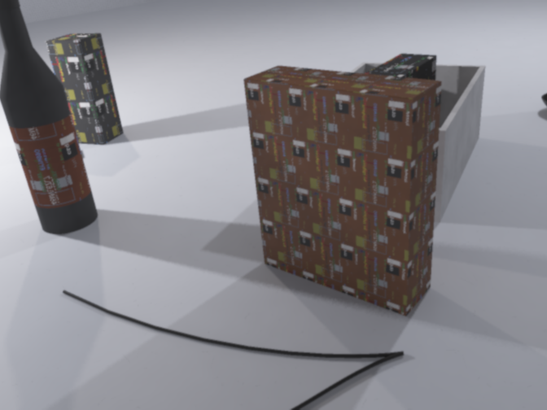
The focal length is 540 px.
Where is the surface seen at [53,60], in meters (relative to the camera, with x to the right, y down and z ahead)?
(-0.396, -0.260, 0.981)

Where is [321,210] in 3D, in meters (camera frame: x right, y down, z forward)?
(0.047, 0.005, 0.531)

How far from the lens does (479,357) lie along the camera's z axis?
1.525 feet

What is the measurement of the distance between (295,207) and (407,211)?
126 millimetres

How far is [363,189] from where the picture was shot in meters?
0.49

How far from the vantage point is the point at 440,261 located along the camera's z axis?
596 mm

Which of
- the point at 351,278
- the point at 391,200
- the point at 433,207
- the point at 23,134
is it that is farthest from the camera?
the point at 23,134

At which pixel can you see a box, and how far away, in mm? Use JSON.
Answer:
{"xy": [347, 179], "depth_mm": 495}

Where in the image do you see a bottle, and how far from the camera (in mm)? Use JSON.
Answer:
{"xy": [42, 129], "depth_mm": 666}

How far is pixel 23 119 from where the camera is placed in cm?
65.7

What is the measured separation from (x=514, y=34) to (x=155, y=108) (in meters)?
1.06

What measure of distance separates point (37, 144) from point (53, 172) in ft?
0.13

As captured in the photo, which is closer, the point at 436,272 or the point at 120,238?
the point at 436,272

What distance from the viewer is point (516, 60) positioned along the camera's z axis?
1.31 m

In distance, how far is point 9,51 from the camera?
2.107ft

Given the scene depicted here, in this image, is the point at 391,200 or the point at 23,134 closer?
the point at 391,200

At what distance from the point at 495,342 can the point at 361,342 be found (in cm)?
11.7

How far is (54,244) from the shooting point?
0.71 meters

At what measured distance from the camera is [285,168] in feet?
1.77
